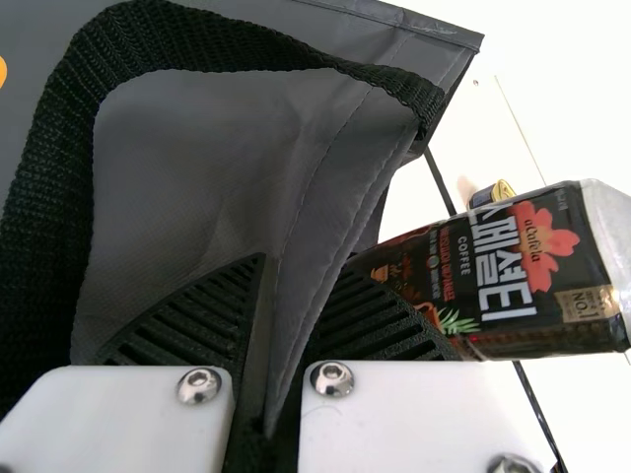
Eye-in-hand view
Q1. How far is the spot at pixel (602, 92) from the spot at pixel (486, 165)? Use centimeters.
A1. 21.9 centimeters or so.

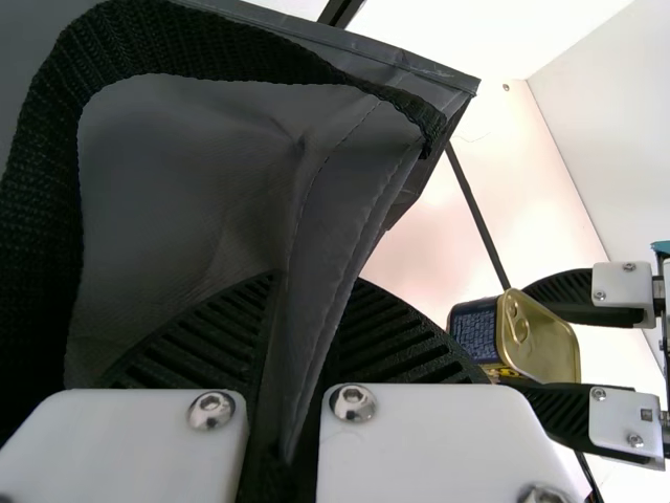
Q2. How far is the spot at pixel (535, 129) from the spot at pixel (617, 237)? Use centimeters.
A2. 22.5 centimeters or so.

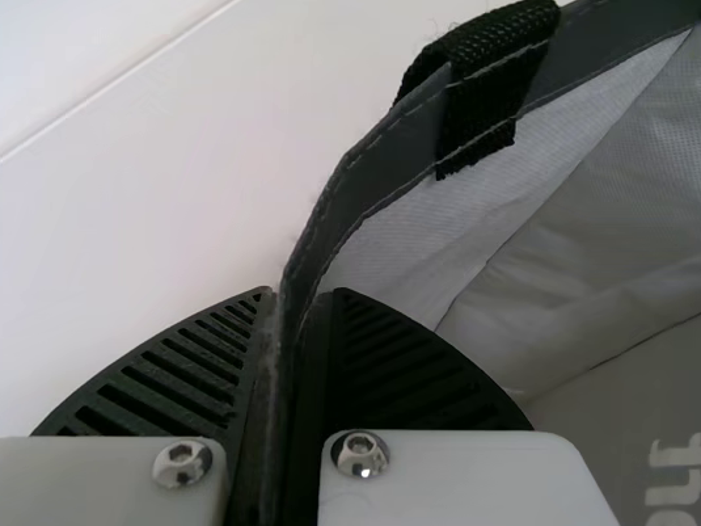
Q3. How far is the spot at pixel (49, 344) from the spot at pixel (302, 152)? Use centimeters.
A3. 27.2 centimeters or so.

